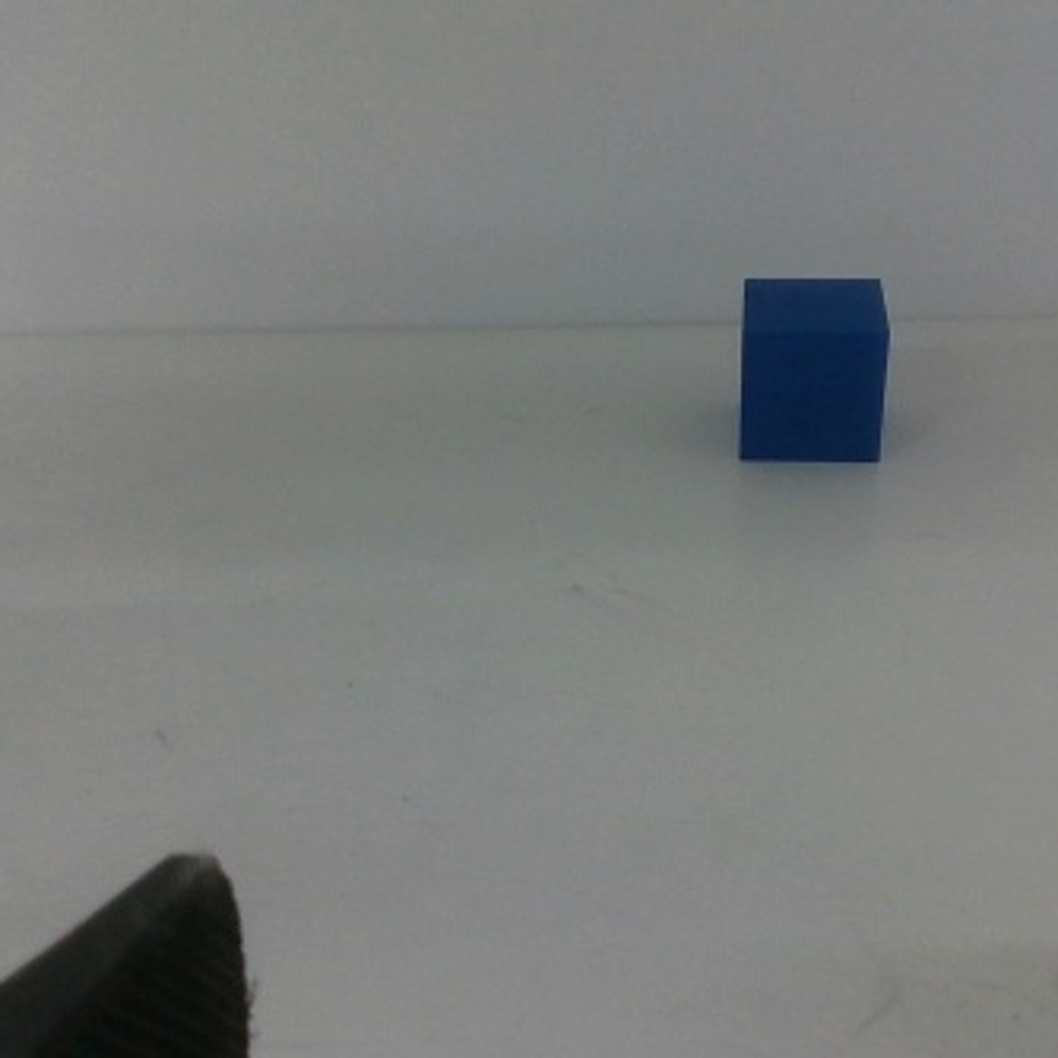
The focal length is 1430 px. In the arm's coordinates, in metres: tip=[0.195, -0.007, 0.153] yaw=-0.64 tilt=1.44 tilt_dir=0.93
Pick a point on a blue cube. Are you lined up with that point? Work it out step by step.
Blue cube: pixel (812, 369)
Spot straight below the gripper: below the image
Offset right in the image ≈ 0.065 m
Offset up in the image ≈ 0.384 m
Image right, in the arm's axes = (cos(yaw), sin(yaw)) = (cos(-0.64), sin(-0.64)) = (0.802, -0.597)
Image up, in the arm's axes = (-sin(yaw), cos(yaw)) = (0.597, 0.802)
Move = offset right · image right + offset up · image up = 0.065 · (0.802, -0.597) + 0.384 · (0.597, 0.802) = (0.281, 0.269) m
Target = tip + move = (0.195, -0.007) + (0.281, 0.269) = (0.476, 0.262) m
Distance to move = √(0.281² + 0.269²) = 0.389 m
Lined up (within 0.02 m)? 0.389 ≥ 0.02, so no
